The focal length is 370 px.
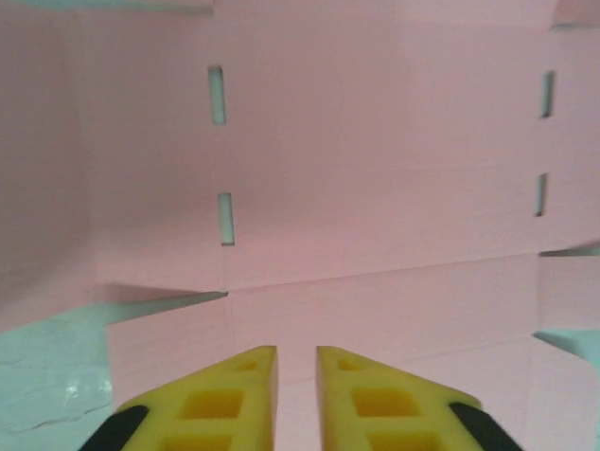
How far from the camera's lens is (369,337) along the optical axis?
0.537ft

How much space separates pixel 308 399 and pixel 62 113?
0.146 meters

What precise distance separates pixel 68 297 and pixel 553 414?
0.789ft

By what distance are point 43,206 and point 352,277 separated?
118 mm

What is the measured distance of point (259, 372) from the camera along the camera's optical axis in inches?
2.94

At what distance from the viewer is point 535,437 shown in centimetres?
19.8

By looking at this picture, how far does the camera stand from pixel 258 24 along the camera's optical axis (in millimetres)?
134

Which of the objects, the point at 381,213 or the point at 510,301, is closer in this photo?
the point at 381,213

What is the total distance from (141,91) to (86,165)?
0.032 m

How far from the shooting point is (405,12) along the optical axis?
14.7 centimetres

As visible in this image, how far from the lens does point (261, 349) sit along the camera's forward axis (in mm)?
87

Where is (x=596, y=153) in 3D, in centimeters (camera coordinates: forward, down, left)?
(18.1, -3.5, -14.4)

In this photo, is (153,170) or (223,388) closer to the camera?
(223,388)

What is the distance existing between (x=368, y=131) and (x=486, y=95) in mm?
58

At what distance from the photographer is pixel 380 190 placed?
15.5 centimetres

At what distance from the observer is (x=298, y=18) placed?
13.7cm

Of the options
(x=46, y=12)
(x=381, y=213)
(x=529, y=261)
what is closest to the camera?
(x=46, y=12)

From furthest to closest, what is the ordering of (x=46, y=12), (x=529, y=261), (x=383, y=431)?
(x=529, y=261) > (x=46, y=12) > (x=383, y=431)

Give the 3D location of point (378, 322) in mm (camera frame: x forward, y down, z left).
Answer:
(164, 43, -34)

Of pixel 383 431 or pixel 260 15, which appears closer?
pixel 383 431

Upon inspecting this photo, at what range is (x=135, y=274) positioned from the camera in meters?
0.135

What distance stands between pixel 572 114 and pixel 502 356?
0.120 metres

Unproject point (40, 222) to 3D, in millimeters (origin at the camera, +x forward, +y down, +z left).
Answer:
(125, -1, 89)
